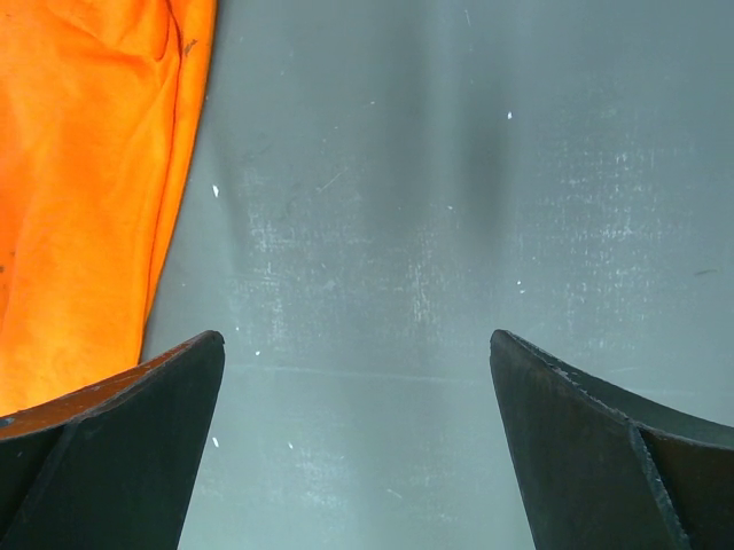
1. Estimate the true distance between point x=88, y=465 and the orange t-shirt seen at x=92, y=195. (Unit: mm)
Roughly 242 mm
2. Please tell me the depth of the orange t-shirt seen at x=92, y=195 as seen from the camera. (Unit: mm)
Roughly 269 mm
3. What's the distance to point x=489, y=376 from the camera position, in mm?
Roughly 257 mm
4. Along the viewing direction, how far away is point x=276, y=232, in mm?
Roughly 265 mm
5. Along the viewing direction, how far away is point x=358, y=68, in mm?
Roughly 225 mm
6. When you look at this photo, can you tell me which of the two, point x=88, y=465 or point x=287, y=214, is positioned farther away from the camera that took it?
Point x=287, y=214
7. What's the depth of point x=468, y=305 in this frame, in mm?
Roughly 248 mm
